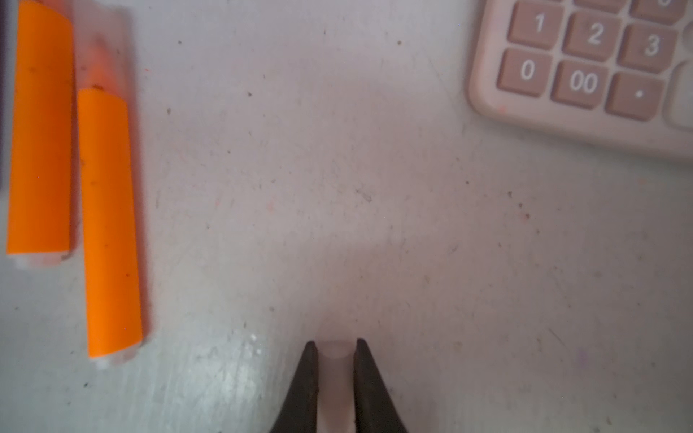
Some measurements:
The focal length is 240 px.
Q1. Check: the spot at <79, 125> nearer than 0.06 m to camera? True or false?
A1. False

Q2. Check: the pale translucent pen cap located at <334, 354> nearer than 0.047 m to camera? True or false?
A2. False

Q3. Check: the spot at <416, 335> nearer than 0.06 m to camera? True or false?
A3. False

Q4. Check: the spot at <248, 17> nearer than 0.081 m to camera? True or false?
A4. False

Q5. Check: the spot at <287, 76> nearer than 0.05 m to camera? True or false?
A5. False

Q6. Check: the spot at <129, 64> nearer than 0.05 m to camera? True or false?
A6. False

